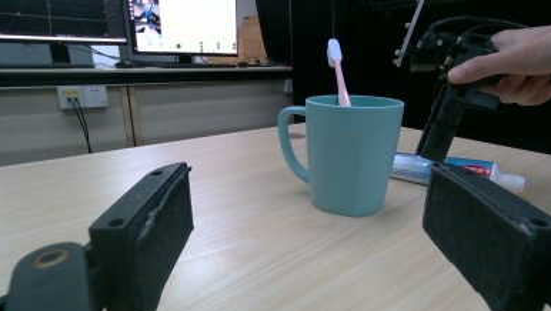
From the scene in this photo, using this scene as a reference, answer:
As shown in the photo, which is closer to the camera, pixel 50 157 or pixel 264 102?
pixel 50 157

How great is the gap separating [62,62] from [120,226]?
6.170 feet

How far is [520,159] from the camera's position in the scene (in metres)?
0.449

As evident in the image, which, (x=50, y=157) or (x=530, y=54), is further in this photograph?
(x=50, y=157)

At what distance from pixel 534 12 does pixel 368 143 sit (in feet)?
2.869

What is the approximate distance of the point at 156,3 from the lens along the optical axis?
5.268ft

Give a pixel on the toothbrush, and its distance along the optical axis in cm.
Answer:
(339, 70), 32.4 cm

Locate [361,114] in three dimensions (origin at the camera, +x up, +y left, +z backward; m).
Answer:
(0.032, -0.068, -0.244)

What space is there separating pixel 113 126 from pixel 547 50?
4.728 ft

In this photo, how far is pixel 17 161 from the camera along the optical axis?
116.3cm

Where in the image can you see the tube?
(453,166)

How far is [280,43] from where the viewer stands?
1733 mm

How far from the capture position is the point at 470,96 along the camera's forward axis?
298mm

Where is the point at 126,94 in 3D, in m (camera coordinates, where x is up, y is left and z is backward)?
(0.265, 0.652, -1.358)

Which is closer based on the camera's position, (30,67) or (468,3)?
(468,3)

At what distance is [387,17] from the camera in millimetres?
1154

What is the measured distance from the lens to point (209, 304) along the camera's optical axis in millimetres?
179

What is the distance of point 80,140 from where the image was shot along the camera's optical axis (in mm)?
1274

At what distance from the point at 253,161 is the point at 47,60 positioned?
1.644 meters

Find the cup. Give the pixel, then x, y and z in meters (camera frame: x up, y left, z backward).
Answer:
(353,153), at (0.002, -0.065, -0.257)
